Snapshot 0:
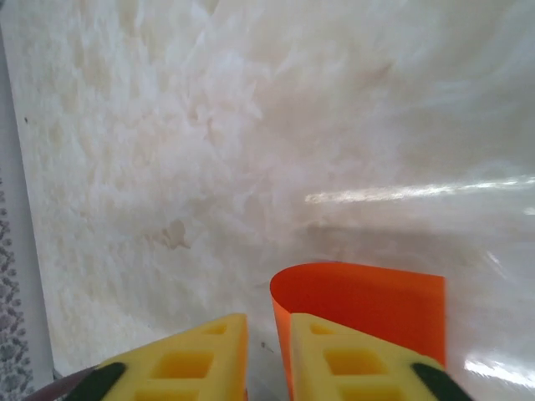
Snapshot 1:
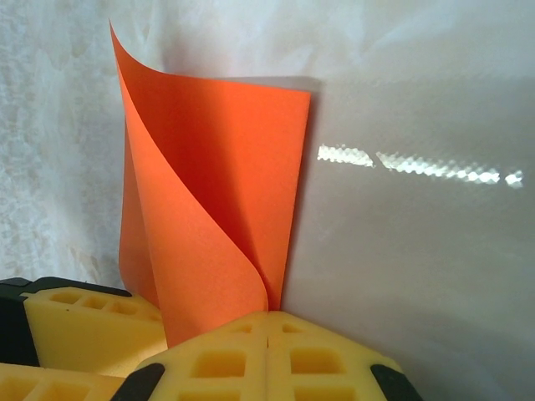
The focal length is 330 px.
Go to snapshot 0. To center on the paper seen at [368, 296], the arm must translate right.
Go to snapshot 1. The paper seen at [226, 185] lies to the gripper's left.
